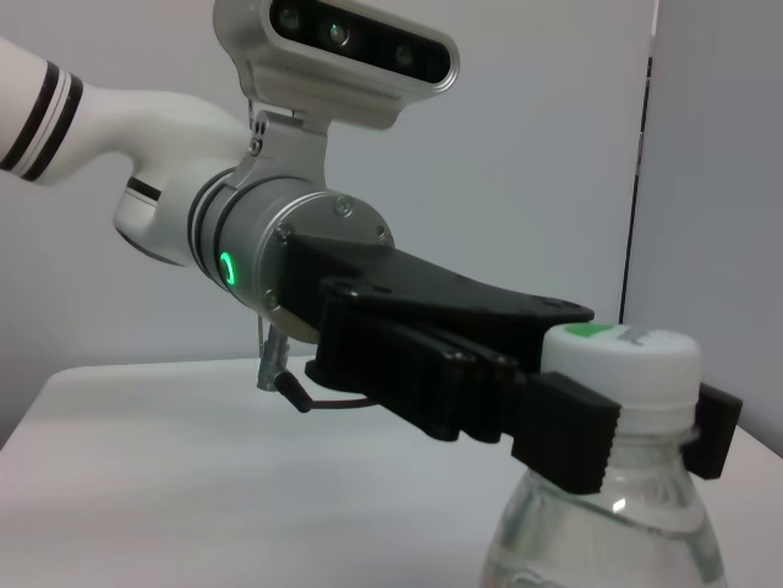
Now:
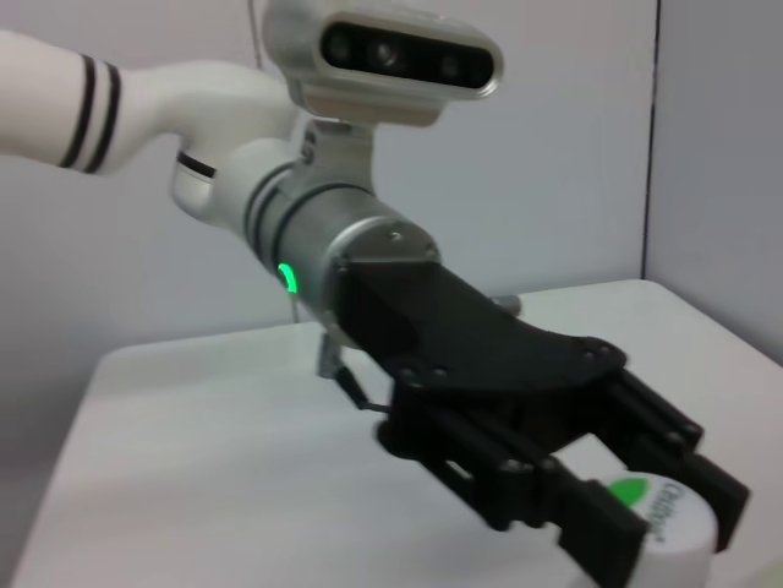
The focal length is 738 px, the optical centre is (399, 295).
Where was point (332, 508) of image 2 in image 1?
[266, 544]
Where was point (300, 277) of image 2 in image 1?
[239, 263]
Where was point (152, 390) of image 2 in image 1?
[94, 414]
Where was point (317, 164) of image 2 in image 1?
[265, 155]
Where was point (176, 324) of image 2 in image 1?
[130, 350]
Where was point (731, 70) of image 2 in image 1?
[705, 133]
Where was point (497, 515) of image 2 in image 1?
moved
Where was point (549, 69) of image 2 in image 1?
[528, 123]
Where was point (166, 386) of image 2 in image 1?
[110, 411]
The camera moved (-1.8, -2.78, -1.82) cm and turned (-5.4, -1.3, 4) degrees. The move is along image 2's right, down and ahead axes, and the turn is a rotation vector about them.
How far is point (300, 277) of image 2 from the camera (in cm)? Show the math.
In image 1: (239, 263)
Lens distortion: small
With the camera's turn undone = (239, 263) rotated by (5.4, 1.3, -4) degrees = (251, 204)
Parallax in y = 204 - 277 = -73 px
Pixels from centre = 204 - 295 = -91 px
Depth = (focal length * move down - pixels from centre * move ahead) / parallax = (738 * (-2.78) - (-91) * (-1.82)) / (-73) = (-2051.64 - 165.62) / (-73) = -2217.26 / (-73) = 30.4 cm
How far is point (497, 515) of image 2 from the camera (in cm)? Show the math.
In image 1: it moved, so can't triangulate
Estimated depth: about 20.2 cm
